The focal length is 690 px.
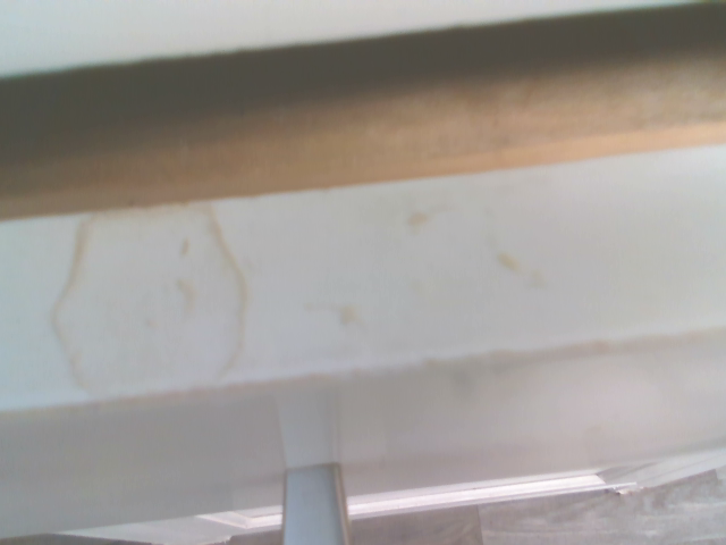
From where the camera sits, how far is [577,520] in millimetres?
834

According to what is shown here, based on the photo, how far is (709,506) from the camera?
2.750ft

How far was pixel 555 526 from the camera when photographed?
0.832m

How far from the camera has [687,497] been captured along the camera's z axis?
843mm

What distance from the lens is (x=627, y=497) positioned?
845 mm

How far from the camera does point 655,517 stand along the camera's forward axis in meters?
0.835

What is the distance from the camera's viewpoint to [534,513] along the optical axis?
2.747ft

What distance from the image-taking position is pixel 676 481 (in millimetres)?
851
